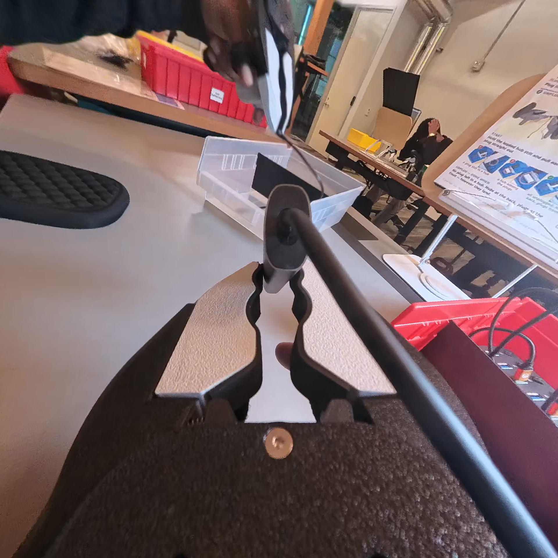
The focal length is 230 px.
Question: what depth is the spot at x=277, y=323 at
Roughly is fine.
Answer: 28 cm from the camera.

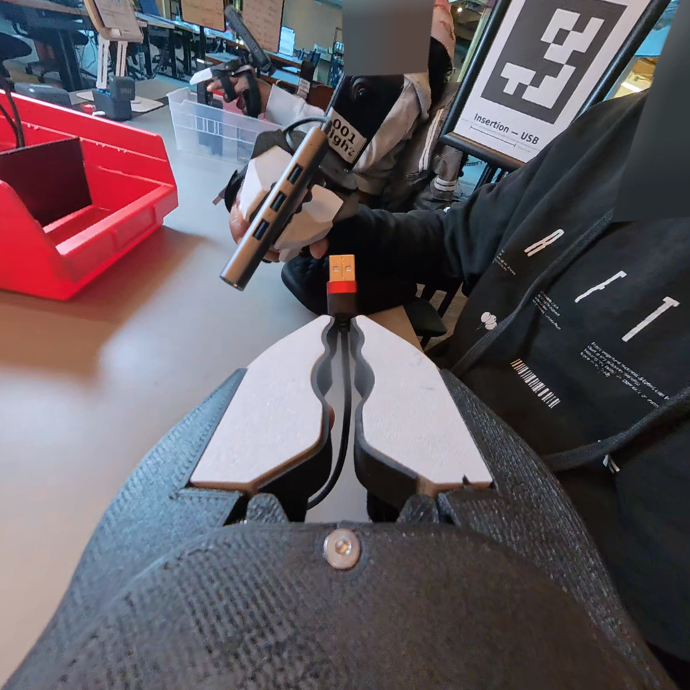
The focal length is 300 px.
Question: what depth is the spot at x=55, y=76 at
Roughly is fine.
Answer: 337 cm from the camera.

